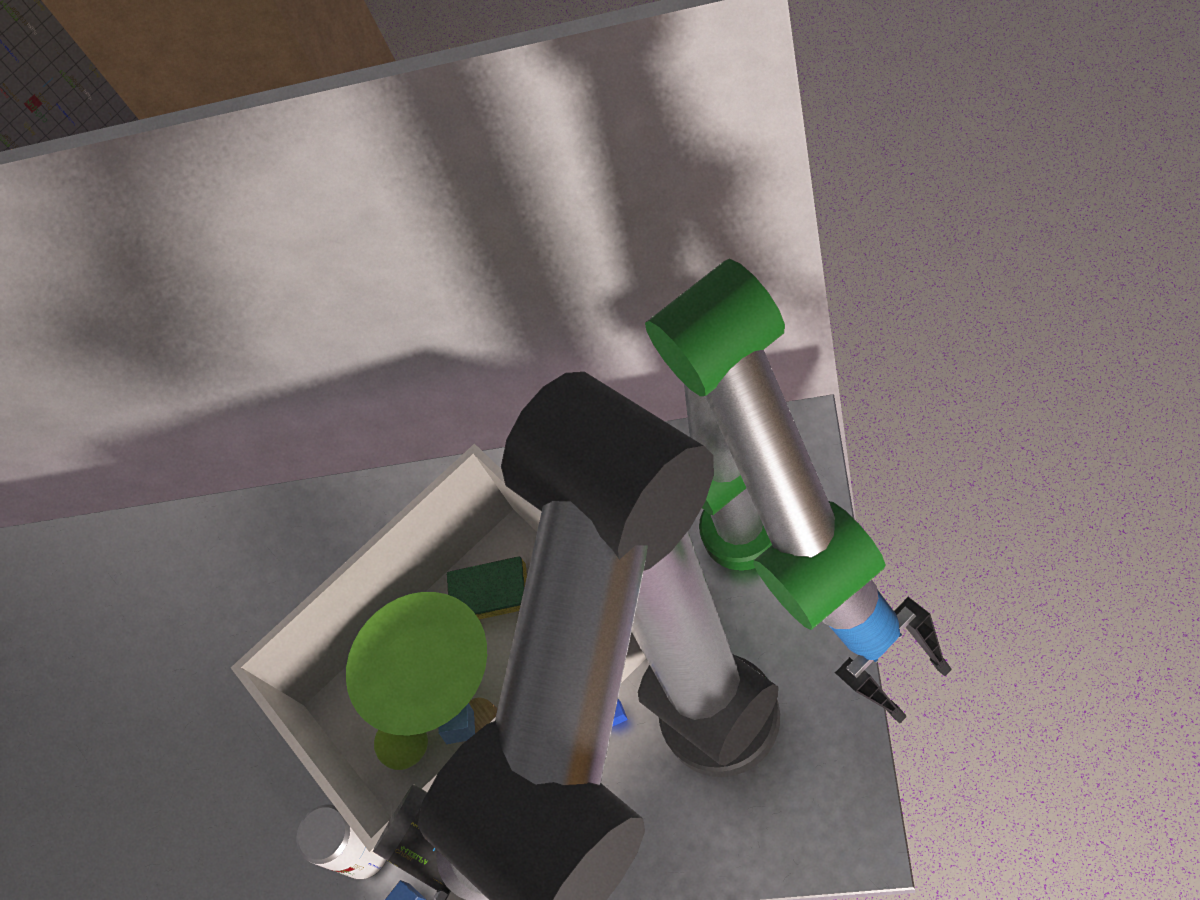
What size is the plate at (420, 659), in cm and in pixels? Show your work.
Real span ≈ 18.2 cm
Endpoints: (362, 717), (470, 610)
Span in pixels = √((470 − 362)² + (717 − 610)²) = 152 px
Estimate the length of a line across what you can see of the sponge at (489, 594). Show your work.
Real span ≈ 7.1 cm
Endpoints: (483, 564), (494, 615)
Span in pixels = √((494 − 483)² + (615 − 564)²) = 52 px
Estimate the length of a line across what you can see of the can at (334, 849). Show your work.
Real span ≈ 5.1 cm
Endpoints: (319, 864), (353, 832)
Span in pixels = √((353 − 319)² + (864 − 832)²) = 47 px
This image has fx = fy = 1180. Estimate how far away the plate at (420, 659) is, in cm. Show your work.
Distance = focal length × real span ÷ span in pixels = 1180 × 18.2 ÷ 152 = 141.3 cm
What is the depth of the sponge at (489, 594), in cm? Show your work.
Distance = focal length × real span ÷ span in pixels = 1180 × 7.1 ÷ 52 = 161.1 cm
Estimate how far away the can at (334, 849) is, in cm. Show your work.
Distance = focal length × real span ÷ span in pixels = 1180 × 5.1 ÷ 47 = 128.0 cm
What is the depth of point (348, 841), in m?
1.343
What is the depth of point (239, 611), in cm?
165.9
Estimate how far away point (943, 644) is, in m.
2.221
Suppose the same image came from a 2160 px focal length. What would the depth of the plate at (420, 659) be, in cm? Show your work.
Distance = focal length × real span ÷ span in pixels = 2160 × 18.2 ÷ 152 = 258.6 cm
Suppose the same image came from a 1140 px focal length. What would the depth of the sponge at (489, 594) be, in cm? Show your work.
Distance = focal length × real span ÷ span in pixels = 1140 × 7.1 ÷ 52 = 155.7 cm
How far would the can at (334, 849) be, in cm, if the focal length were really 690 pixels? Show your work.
Distance = focal length × real span ÷ span in pixels = 690 × 5.1 ÷ 47 = 74.9 cm
